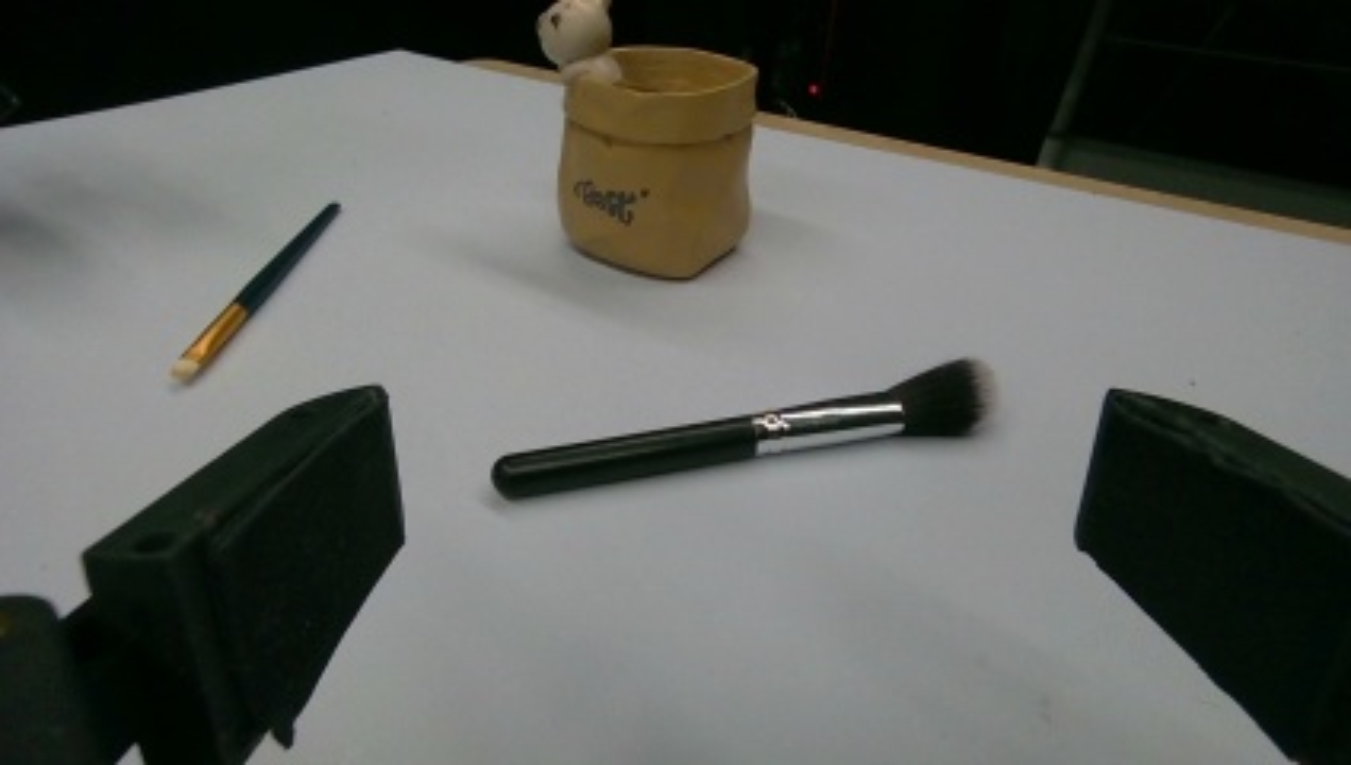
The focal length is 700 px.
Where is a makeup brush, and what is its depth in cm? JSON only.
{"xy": [750, 431], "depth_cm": 19.9}
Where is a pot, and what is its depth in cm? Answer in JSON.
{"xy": [654, 135], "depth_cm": 25.6}
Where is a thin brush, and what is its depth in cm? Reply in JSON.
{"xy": [253, 294], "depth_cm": 27.2}
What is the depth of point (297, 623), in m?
0.066
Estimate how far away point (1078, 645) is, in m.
0.156
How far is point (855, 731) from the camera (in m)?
0.140
